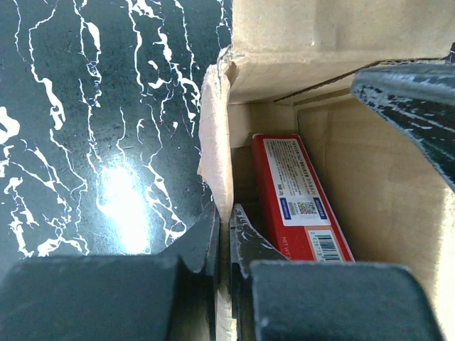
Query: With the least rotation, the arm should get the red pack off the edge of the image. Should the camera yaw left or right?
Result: Left.
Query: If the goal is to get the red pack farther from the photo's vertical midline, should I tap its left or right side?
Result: Left.
